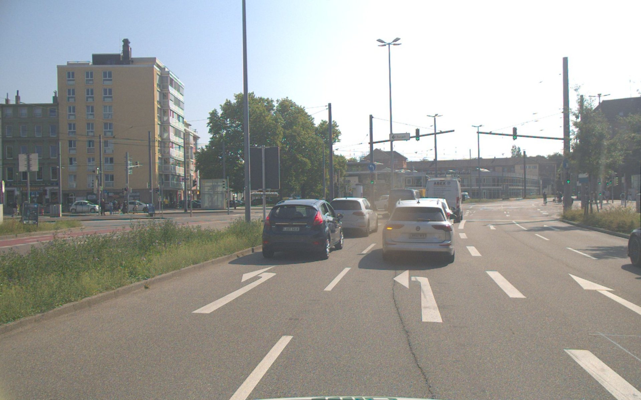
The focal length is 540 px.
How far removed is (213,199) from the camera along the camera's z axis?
257 ft

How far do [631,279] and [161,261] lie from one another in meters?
9.05

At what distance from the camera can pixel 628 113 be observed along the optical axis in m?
19.7

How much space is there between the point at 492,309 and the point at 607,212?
21.4m

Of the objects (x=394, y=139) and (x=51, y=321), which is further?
(x=394, y=139)

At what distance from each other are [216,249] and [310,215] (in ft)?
8.04

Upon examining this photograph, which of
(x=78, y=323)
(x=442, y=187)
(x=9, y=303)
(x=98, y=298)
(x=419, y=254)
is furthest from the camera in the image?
(x=442, y=187)

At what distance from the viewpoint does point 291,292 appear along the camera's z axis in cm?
870

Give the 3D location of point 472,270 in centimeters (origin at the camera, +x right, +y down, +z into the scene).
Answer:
(311, 149, 1143)

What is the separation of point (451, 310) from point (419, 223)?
4.91m

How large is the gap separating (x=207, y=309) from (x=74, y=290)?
1753 mm

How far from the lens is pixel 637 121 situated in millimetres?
19646

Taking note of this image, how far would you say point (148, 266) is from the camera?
10134 millimetres

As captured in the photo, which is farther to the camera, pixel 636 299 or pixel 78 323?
pixel 636 299

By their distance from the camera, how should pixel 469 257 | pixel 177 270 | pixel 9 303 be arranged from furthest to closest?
pixel 469 257 > pixel 177 270 > pixel 9 303

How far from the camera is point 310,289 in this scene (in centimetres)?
912

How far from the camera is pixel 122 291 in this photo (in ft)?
26.9

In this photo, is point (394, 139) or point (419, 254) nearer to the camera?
point (419, 254)

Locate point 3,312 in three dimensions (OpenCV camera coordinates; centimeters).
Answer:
(-356, 122, 596)

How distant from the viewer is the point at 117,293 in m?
8.06

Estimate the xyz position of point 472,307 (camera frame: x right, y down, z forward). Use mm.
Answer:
(2078, 1503, 7643)

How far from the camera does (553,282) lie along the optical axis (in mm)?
9800

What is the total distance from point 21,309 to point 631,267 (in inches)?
466
